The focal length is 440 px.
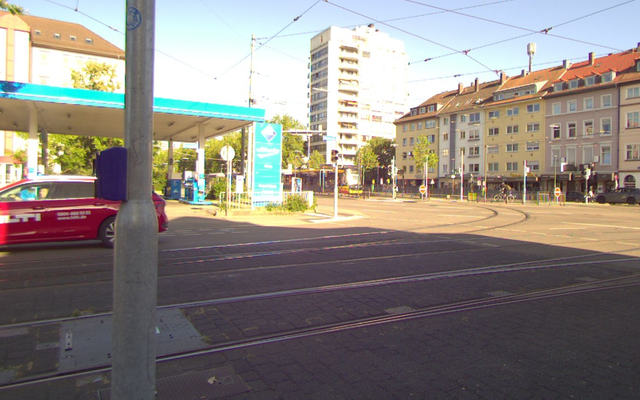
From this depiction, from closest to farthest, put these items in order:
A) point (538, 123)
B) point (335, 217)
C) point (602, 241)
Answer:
point (602, 241), point (335, 217), point (538, 123)

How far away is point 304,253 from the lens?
8.23 meters

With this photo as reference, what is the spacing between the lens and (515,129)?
2616 inches

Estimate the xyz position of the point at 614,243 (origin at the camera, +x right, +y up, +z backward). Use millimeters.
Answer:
(6875, -975, -10152)

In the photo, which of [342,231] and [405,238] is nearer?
[405,238]

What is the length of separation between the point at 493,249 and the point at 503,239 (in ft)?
6.32

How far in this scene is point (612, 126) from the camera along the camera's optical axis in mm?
54395

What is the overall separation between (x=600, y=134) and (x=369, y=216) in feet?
168

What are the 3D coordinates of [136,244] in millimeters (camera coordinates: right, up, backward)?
(-3839, -884, -9274)

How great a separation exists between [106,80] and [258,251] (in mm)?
51562

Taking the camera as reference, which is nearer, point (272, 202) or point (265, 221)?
point (265, 221)

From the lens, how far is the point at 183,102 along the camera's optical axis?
2199cm

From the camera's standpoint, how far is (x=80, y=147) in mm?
42450

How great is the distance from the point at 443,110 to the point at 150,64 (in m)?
81.2

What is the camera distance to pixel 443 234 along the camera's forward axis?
1141cm

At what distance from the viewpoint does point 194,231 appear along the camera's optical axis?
12.0 meters

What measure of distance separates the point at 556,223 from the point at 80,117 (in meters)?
25.6

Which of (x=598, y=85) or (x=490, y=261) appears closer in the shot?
(x=490, y=261)

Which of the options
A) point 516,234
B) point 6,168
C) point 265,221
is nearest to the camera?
point 516,234

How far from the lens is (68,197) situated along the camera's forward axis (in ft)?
28.9

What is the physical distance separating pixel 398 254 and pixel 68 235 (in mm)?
6493

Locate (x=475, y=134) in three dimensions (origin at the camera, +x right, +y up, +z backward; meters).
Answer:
(26.25, 10.62, -73.15)

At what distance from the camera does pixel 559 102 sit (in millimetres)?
60343
